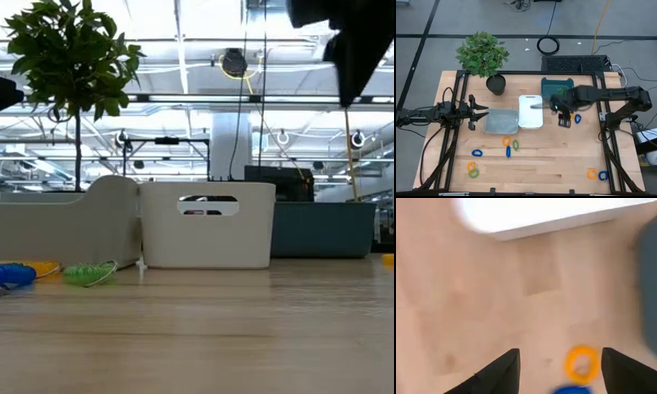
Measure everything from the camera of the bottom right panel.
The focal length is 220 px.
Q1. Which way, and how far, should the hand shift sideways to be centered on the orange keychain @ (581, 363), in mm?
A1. right: 48 mm

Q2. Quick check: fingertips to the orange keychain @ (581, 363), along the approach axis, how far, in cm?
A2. ~15.9 cm

